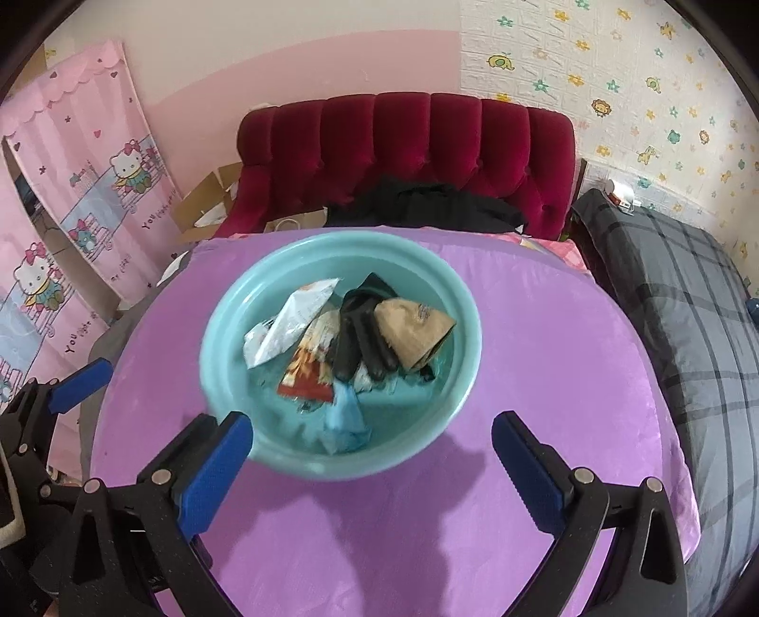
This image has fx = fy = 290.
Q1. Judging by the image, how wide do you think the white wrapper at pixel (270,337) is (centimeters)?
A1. 3.4 cm

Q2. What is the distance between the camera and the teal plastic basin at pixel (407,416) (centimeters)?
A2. 28.6 cm

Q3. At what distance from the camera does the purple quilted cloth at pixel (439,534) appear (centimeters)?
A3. 22.4 cm

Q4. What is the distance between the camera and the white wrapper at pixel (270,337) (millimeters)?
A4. 280 mm

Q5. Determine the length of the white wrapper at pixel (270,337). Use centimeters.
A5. 12.9 cm

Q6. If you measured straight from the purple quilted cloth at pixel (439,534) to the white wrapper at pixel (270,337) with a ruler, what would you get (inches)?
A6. 10.1 in

